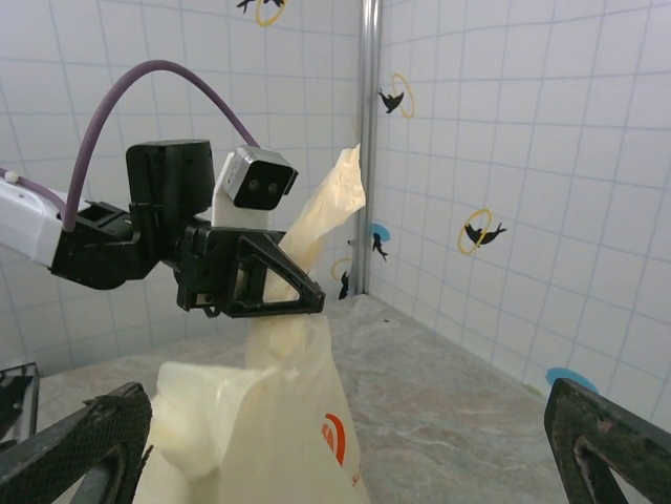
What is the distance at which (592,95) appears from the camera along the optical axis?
584mm

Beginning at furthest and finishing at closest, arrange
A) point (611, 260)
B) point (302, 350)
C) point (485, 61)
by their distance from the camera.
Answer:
point (485, 61)
point (611, 260)
point (302, 350)

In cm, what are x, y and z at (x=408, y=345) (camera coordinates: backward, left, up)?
(-84.2, -14.1, -19.1)

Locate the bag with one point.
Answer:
(263, 420)

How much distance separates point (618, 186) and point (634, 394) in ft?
1.006

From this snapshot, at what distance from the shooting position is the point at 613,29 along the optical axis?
0.551 m

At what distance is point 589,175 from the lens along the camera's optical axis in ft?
1.983

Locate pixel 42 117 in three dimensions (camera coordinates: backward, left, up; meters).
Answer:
(-0.658, 0.482, 0.220)

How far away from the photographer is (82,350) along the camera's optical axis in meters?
0.791

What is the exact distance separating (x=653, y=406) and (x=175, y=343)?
82.5 cm

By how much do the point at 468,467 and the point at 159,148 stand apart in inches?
21.41

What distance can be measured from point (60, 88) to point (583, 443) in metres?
0.825

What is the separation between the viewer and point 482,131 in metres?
0.746

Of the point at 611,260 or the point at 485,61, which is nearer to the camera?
the point at 611,260

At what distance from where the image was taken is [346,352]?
81.6 centimetres

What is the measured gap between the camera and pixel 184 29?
731 millimetres

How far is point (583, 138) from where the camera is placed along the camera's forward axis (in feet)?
1.979

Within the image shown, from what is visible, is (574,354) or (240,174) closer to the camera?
(240,174)
